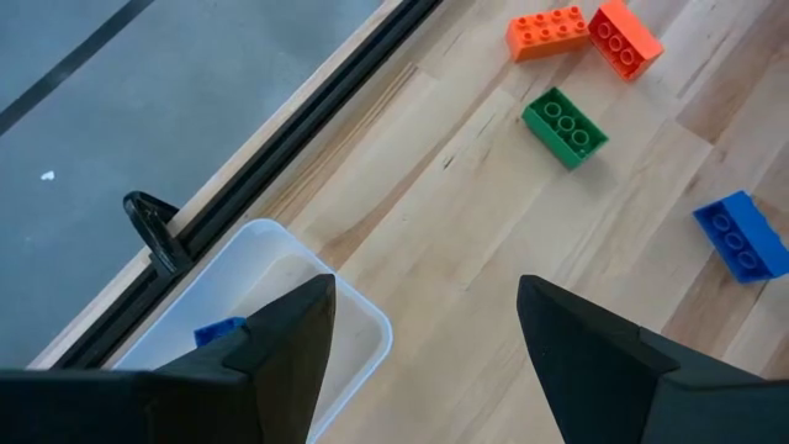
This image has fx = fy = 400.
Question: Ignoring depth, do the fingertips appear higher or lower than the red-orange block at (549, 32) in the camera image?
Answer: lower

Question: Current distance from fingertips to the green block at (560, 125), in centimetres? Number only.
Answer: 27.2

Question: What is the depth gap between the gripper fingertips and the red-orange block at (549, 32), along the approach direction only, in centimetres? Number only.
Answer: 29.3

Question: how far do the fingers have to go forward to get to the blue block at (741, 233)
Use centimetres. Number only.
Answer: 17.7

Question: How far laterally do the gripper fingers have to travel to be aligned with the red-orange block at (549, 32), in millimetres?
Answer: right: 123

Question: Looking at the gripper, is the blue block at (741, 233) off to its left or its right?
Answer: right

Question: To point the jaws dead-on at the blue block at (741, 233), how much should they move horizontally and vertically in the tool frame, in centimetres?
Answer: right: 24.4, then down: 5.0

